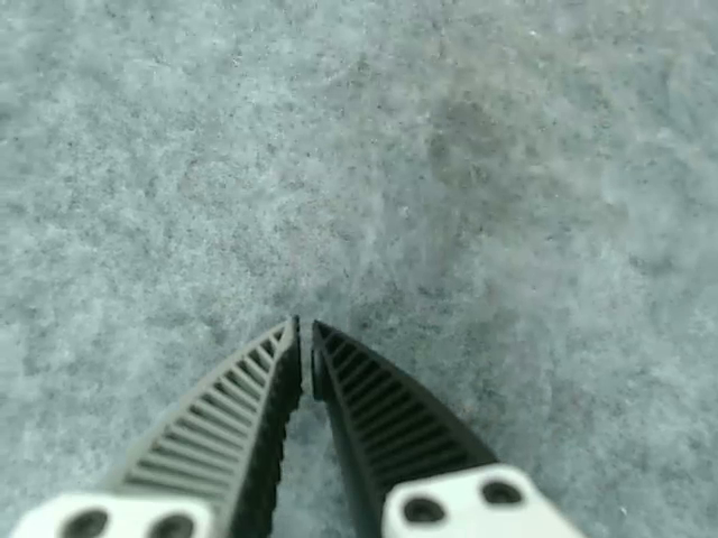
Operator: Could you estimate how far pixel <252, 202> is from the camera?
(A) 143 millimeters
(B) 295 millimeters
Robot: A
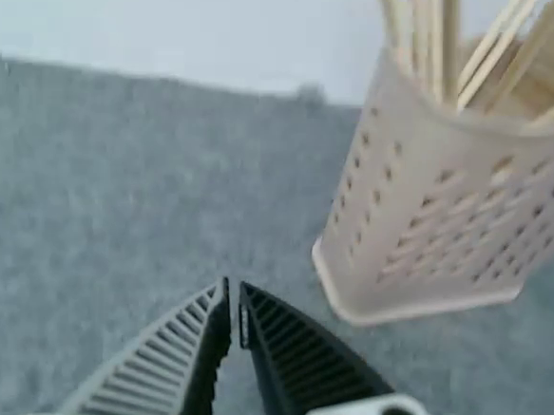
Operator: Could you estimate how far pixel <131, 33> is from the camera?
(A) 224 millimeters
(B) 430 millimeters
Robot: B
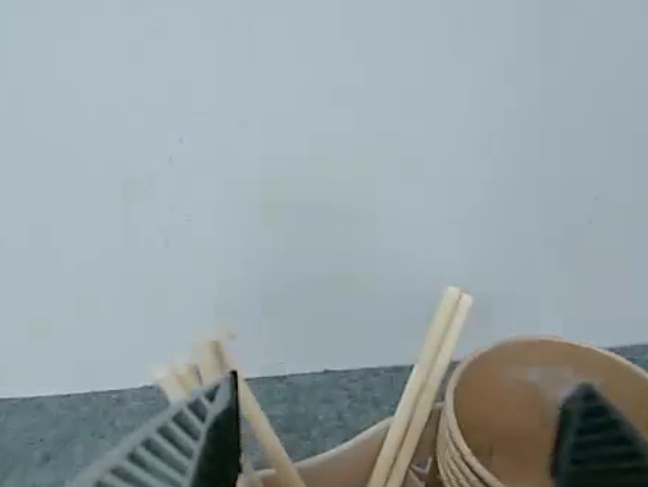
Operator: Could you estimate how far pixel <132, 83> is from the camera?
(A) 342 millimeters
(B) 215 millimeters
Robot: A
